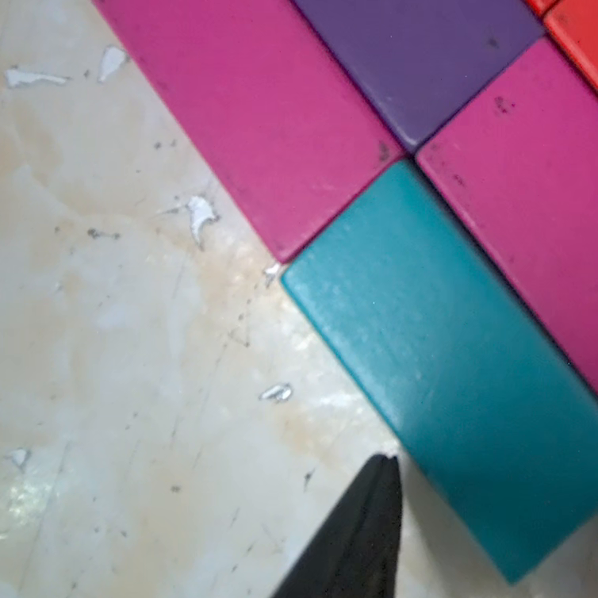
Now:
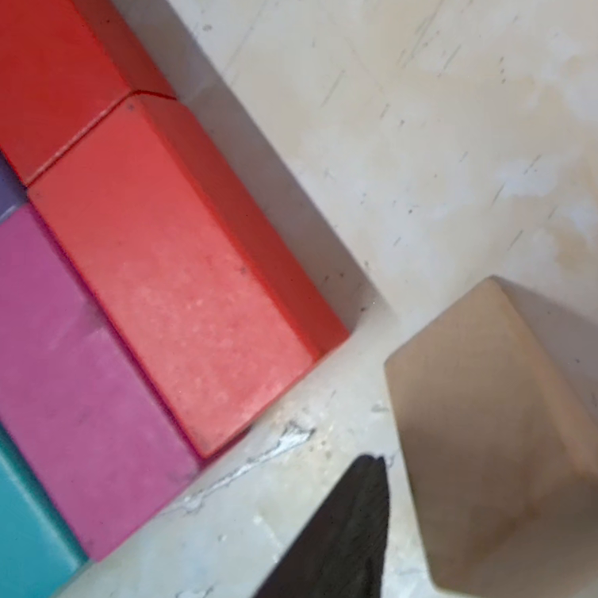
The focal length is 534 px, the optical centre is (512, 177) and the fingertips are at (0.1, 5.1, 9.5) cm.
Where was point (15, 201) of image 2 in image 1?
[532, 34]
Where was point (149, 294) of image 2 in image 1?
out of view
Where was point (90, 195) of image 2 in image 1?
out of view
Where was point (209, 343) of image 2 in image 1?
out of view
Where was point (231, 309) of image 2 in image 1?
out of view
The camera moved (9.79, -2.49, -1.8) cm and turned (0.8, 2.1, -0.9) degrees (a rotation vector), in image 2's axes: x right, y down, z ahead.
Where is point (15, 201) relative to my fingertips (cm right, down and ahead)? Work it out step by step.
Same point in image 1: (532, 34)
Lens distortion: small
Corrected for the turn = (532, 34) rotated by (-0.8, -2.1, 0.9) degrees = (515, 42)
Parallax in x = 515 - 15 = 500 px
Pixels from centre = 515 - 512 = 3 px
Depth = (focal length * move right - pixels from centre * move ahead) / parallax = (534 * 9.79 - 3 * (-1.8)) / 500 = (5227.86 - (-5.4)) / 500 = 5233.26 / 500 = 10.5 cm
Right of the camera = (x - centre x) * depth / focal length = (15 - 512) * 10.5 / 534 = -9.8 cm
Down from the camera = (y - centre y) * depth / focal length = (201 - 177) * 10.5 / 534 = 0.5 cm
Offset = (right, down, depth) - fingertips = (-9.8, 0.5, 10.5) - (0.1, 5.1, 9.5) = (-9.9, -4.6, 1.0) cm
If I closed now, would that point be between the fingertips? no
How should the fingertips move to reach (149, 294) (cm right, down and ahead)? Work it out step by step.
Same point in image 1: out of view, so can't triangulate
Depth ~ 10.2 cm
Right of the camera = (x - centre x) * depth / focal length = (149 - 512) * 10.2 / 534 = -6.9 cm
Down from the camera = (y - centre y) * depth / focal length = (294 - 177) * 10.2 / 534 = 2.2 cm
Offset = (right, down, depth) - fingertips = (-6.9, 2.2, 10.2) - (0.1, 5.1, 9.5) = (-7.0, -2.9, 0.7) cm
If I closed now, would that point be between the fingertips? no
